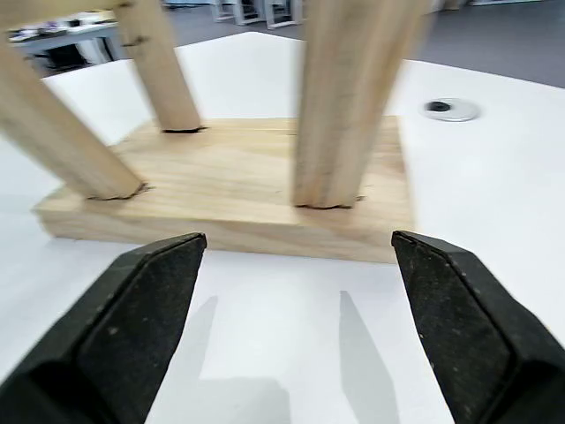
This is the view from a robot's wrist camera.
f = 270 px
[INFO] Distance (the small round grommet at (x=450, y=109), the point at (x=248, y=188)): 24.3 cm
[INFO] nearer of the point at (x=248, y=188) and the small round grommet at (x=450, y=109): the point at (x=248, y=188)
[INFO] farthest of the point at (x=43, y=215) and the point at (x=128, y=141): the point at (x=128, y=141)
